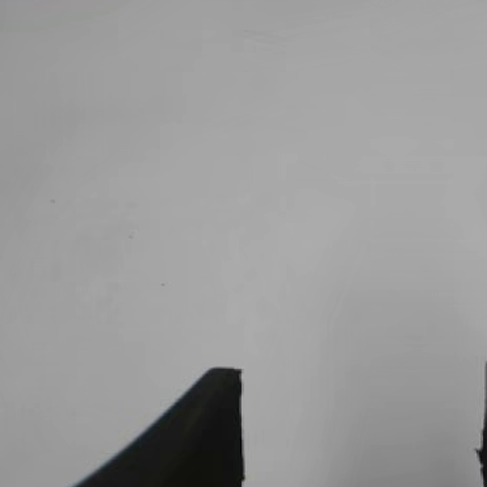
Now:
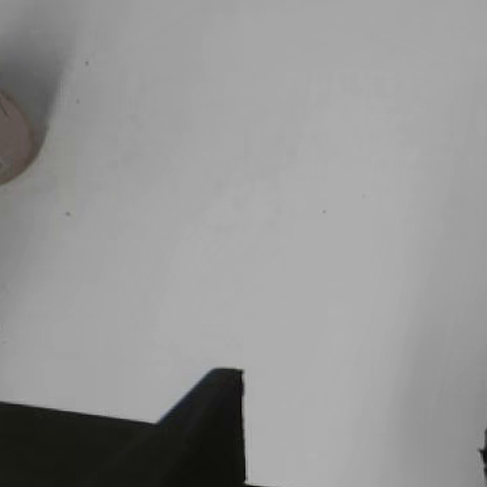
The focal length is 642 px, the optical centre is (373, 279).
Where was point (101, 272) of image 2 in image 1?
out of view
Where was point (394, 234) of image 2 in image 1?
[248, 282]
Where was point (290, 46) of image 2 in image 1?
[142, 134]
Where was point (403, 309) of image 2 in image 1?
[261, 346]
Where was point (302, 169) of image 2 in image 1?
[155, 233]
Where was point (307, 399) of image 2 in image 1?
hidden
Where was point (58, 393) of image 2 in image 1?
out of view
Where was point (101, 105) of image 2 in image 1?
out of view
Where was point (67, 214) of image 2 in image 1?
out of view
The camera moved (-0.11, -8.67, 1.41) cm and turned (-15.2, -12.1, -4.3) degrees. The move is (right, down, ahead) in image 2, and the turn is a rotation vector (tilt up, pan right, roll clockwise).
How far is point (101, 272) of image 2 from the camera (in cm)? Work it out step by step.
Match in image 1: out of view, so can't triangulate
Estimated depth ~ 41.6 cm
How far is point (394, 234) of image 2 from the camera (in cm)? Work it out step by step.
Match in image 1: (248, 282)
Lens distortion: small
Without the rotation = (248, 282) rotated by (15.2, 12.1, 4.3) degrees = (390, 104)
Disparity in y = 104 - 234 = -130 px
Pixels from centre = 104 - 279 = -175 px
Depth = (focal length * move down - pixels from centre * move ahead) / disparity = (642 * (-8.67) - (-175) * 1.41) / (-130) = (-5566.14 - (-246.75)) / (-130) = -5319.39 / (-130) = 40.9 cm
